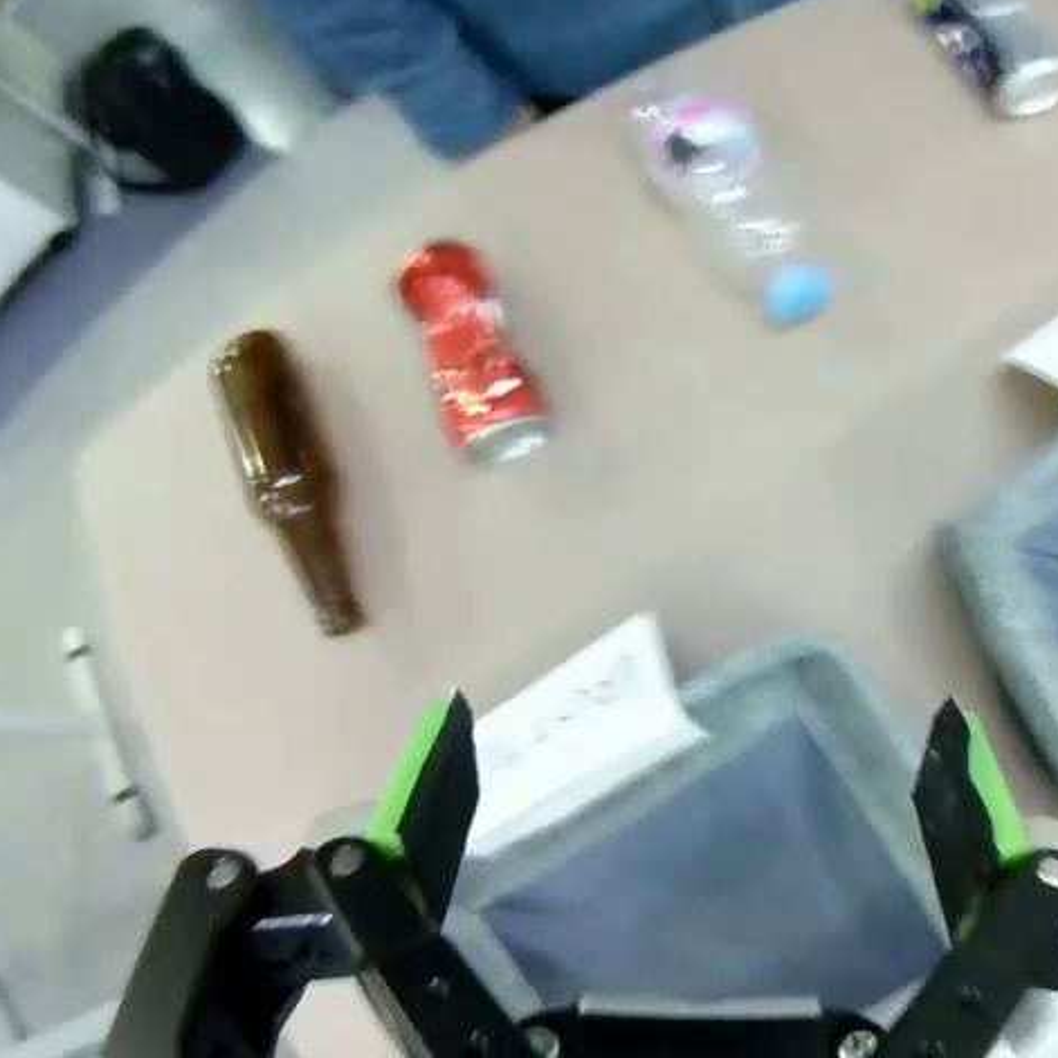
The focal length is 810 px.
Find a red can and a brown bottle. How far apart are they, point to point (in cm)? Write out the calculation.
Red can: pixel (490, 400), depth: about 41.9 cm
Brown bottle: pixel (275, 434), depth: about 43.7 cm
Offset in the image plane: about 13.3 cm
Depth offset = 43.7 - 41.9 = 1.8 cm
Total distance = sqrt(offset in the image plane^2 + depth offset^2) = sqrt(13.3^2 + 1.8^2) = 13.4 cm
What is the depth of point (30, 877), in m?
1.431
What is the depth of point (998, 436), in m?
0.410
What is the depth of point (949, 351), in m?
0.421
